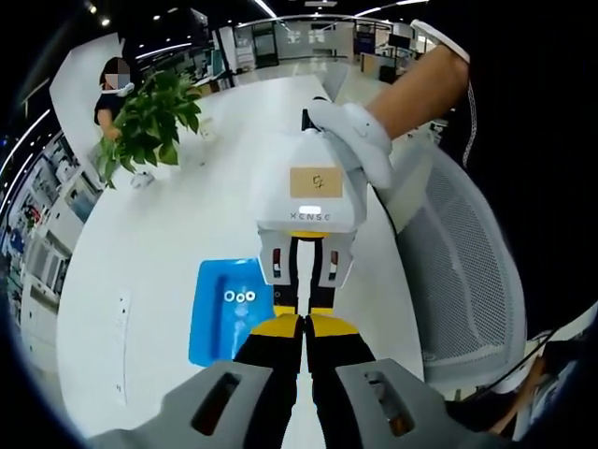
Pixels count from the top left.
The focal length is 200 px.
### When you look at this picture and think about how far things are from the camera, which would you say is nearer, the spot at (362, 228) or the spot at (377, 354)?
The spot at (377, 354).

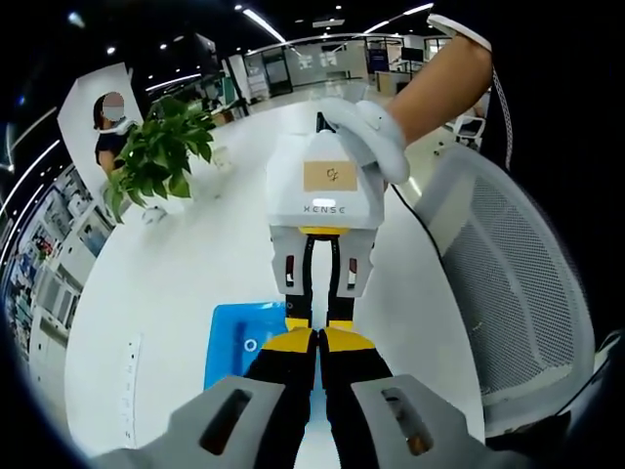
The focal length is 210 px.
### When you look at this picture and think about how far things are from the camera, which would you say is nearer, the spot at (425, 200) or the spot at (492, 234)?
The spot at (492, 234).

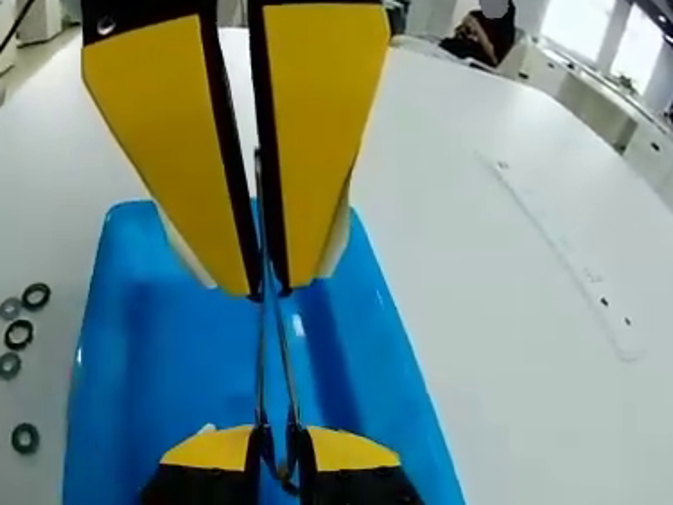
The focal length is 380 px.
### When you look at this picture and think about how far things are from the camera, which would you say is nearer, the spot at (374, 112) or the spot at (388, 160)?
The spot at (388, 160).

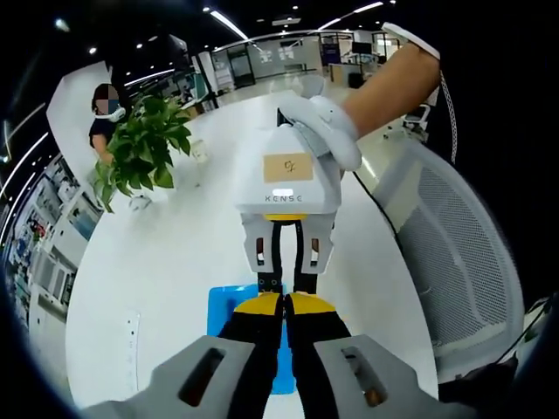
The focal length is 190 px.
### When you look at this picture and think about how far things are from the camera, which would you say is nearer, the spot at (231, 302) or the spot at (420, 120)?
The spot at (231, 302).

